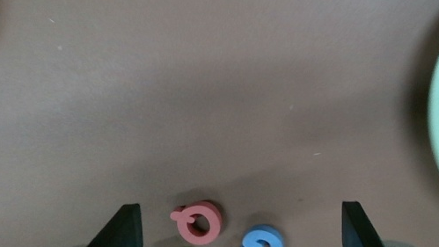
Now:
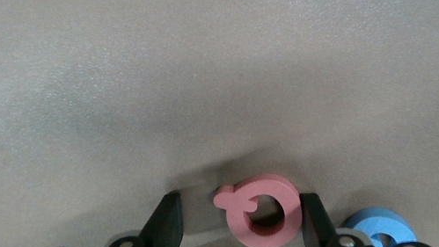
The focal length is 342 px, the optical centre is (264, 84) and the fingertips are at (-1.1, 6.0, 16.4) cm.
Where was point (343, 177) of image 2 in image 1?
[246, 203]
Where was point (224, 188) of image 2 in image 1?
[176, 208]
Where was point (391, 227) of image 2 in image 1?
[269, 238]
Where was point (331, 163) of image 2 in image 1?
[239, 194]
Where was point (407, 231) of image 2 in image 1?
[277, 241]
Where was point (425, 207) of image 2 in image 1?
[291, 227]
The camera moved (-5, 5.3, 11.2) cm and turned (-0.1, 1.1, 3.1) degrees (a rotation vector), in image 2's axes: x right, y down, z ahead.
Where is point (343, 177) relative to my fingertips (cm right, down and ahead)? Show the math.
Match in image 1: (246, 203)
Lens distortion: small
With the camera's turn undone = (246, 203) rotated by (0.1, -1.1, -3.1) degrees = (246, 203)
Shift in x = 246 − 343 = -97 px
Pixels from centre = 246 − 264 = -18 px
Depth = (focal length × move right − pixels from centre × move ahead) ÷ shift = (342 × (-5) − (-18) × 11.2) ÷ (-97) = (-1710 − (-201.6)) ÷ (-97) = -1508.4 ÷ (-97) = 15.6 cm
Right of the camera = (x − centre x) × depth ÷ focal length = (343 − 264) × 15.6 ÷ 342 = 3.6 cm
Down from the camera = (y − centre y) × depth ÷ focal length = (177 − 84) × 15.6 ÷ 342 = 4.2 cm
From the fingertips = (right, down, depth) − fingertips = (3.6, 4.2, 15.6) − (-1.1, 6.0, 16.4) = (4.7, -1.8, -0.8) cm
Between the fingers? maybe
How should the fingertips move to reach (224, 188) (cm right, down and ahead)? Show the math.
Match in image 1: (176, 208)
Lens distortion: small
With the camera's turn undone = (176, 208) rotated by (0.1, -1.1, -3.1) degrees = (176, 213)
Shift in x = 176 − 224 = -48 px
Pixels from centre = 176 − 264 = -88 px
Depth = (focal length × move right − pixels from centre × move ahead) ÷ shift = (342 × (-5) − (-88) × 11.2) ÷ (-48) = (-1710 − (-985.6)) ÷ (-48) = -724.4 ÷ (-48) = 15.1 cm
Right of the camera = (x − centre x) × depth ÷ focal length = (224 − 264) × 15.1 ÷ 342 = -1.8 cm
Down from the camera = (y − centre y) × depth ÷ focal length = (188 − 84) × 15.1 ÷ 342 = 4.6 cm
From the fingertips = (right, down, depth) − fingertips = (-1.8, 4.6, 15.1) − (-1.1, 6.0, 16.4) = (-0.7, -1.4, -1.3) cm
Between the fingers? maybe
